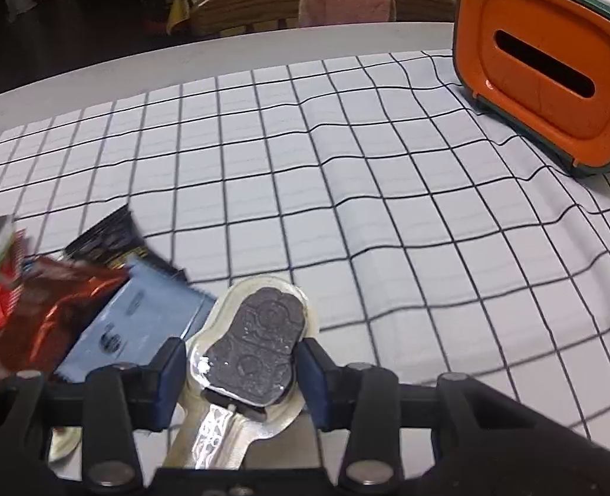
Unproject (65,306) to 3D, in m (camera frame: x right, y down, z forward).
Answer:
(-0.121, 0.030, 0.200)

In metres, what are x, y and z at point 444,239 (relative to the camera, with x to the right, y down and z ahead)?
(0.092, -0.006, 0.281)

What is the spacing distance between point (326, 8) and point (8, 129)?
499 mm

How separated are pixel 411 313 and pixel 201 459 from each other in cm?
15.7

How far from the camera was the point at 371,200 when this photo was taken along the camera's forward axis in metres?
0.306

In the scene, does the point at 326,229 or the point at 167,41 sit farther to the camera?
the point at 167,41

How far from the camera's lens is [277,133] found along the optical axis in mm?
362

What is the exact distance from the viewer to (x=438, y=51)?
1.448 ft

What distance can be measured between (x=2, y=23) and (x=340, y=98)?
13.950 ft

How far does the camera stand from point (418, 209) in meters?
0.299

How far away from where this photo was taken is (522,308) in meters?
0.244

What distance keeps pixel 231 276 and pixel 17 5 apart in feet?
15.392

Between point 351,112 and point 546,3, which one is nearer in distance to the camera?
point 546,3

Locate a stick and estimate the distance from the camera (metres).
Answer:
(254, 351), 0.141 metres

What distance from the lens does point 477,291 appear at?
0.254m

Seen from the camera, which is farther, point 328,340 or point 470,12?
point 470,12

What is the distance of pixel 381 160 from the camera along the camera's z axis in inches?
13.13

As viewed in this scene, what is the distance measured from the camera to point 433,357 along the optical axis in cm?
22.6
